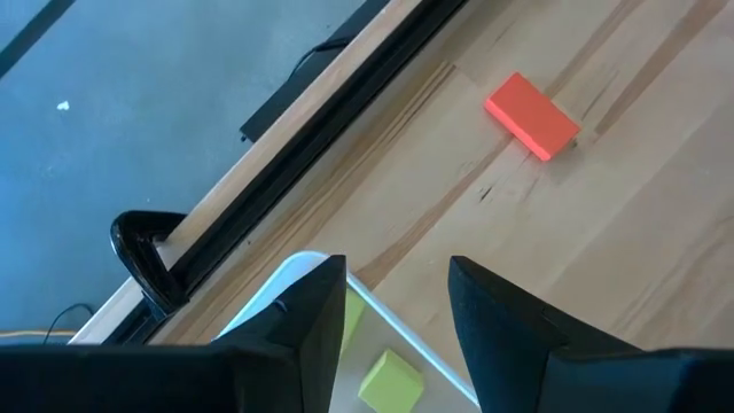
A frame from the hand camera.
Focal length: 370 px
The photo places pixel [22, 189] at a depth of 1240 millimetres.
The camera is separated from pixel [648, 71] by 267 millimetres.
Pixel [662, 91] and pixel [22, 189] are 1692 millimetres apart.
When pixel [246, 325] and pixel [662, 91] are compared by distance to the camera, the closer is pixel [246, 325].
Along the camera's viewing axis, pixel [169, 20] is 1251 millimetres out.
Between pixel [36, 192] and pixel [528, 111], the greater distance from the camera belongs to pixel [36, 192].
